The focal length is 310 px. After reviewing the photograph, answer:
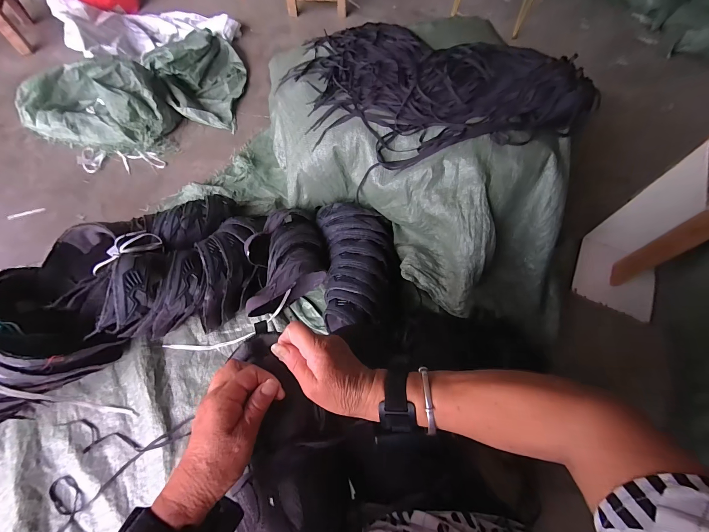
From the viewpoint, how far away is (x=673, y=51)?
4.728 ft

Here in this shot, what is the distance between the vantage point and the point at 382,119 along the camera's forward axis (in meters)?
0.713

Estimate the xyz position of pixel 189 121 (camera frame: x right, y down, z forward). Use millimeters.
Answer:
(-643, -563, 1191)

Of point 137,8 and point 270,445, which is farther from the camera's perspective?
point 137,8

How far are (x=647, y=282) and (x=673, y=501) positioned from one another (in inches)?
42.54

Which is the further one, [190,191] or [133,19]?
[133,19]

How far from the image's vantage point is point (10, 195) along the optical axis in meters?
1.057

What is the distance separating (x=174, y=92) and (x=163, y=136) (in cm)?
17.0

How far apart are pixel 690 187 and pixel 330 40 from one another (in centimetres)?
91.5

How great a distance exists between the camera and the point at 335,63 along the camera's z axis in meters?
0.795

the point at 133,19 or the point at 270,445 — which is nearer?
the point at 270,445

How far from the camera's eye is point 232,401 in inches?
11.58

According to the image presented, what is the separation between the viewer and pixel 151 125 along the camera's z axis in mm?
1103

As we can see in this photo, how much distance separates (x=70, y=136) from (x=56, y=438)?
3.396 ft

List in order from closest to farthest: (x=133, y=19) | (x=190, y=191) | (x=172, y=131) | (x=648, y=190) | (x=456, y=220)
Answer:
(x=456, y=220) < (x=648, y=190) < (x=190, y=191) < (x=172, y=131) < (x=133, y=19)

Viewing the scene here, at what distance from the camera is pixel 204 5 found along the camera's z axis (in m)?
1.693

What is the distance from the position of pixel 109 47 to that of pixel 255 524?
178.0 centimetres

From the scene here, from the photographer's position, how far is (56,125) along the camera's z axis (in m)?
1.118

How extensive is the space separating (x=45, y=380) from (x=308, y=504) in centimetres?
67.9

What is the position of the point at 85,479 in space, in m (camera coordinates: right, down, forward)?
(-0.594, 0.470, 0.675)

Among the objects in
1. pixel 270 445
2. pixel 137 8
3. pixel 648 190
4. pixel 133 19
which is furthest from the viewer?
pixel 137 8

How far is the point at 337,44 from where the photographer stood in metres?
0.820

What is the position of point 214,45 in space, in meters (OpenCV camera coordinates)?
(-0.623, -0.980, 1.363)
